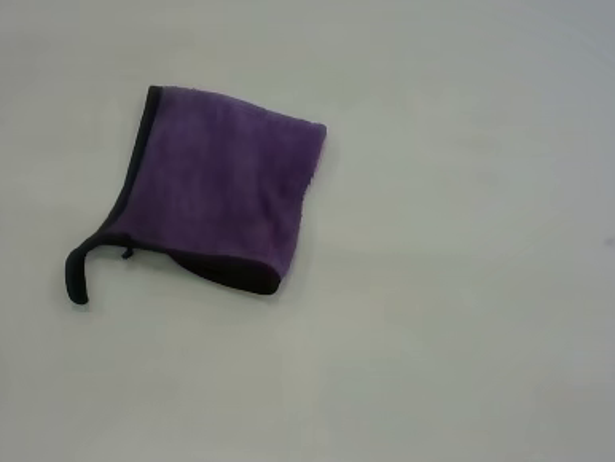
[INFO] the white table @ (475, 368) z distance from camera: 52.5 centimetres
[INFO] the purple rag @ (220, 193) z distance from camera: 56.6 centimetres
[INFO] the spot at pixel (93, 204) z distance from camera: 56.5 centimetres
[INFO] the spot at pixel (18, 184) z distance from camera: 56.9 centimetres
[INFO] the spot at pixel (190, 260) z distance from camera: 53.5 centimetres
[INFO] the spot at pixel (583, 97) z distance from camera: 64.1 centimetres
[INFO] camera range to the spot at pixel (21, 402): 49.3 centimetres
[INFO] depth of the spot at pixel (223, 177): 57.3 centimetres
